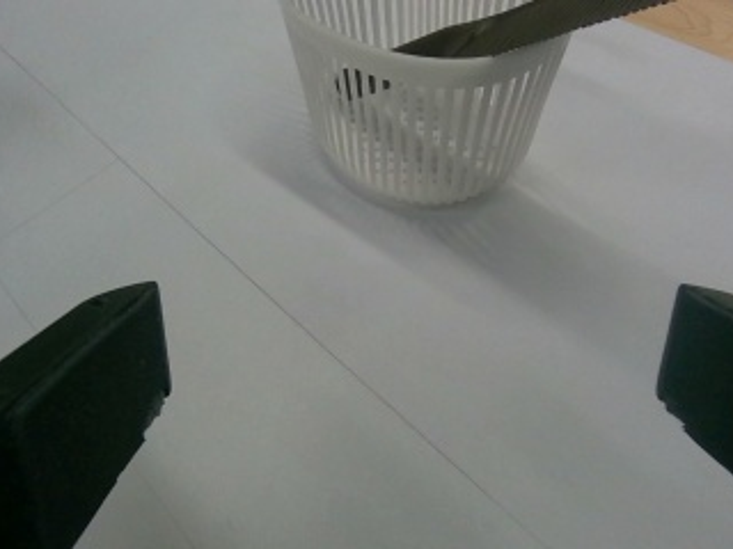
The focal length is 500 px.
> Give a pixel on the basket, and its distance along the optical axis in m.
427,126, 0.211 m
> Kindly provide the distance between the spot at pixel 330,94 and the spot at pixel 582,527. Measure in m. Number only.
0.206
> Depth to the spot at pixel 553,451, please. Measure in m. Number only.
0.199
